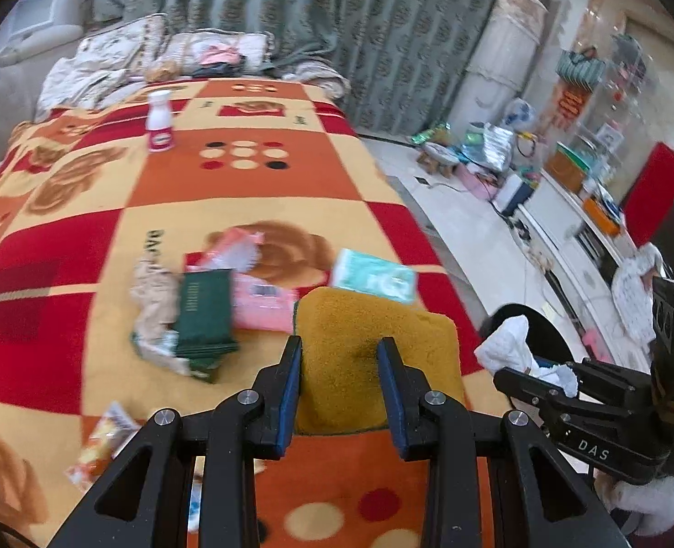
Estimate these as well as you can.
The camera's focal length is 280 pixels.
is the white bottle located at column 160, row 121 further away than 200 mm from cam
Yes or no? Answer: yes
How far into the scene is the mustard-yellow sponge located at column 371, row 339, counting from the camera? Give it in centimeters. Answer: I'd say 12.5 cm.
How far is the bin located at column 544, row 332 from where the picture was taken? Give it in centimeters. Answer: 35.4 cm.
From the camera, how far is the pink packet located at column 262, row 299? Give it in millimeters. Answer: Looks like 239 mm.
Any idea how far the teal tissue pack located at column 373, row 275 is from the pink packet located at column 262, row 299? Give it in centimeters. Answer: The distance is about 10.5 cm.
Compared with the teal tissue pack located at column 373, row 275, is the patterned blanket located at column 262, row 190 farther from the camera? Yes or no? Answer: yes
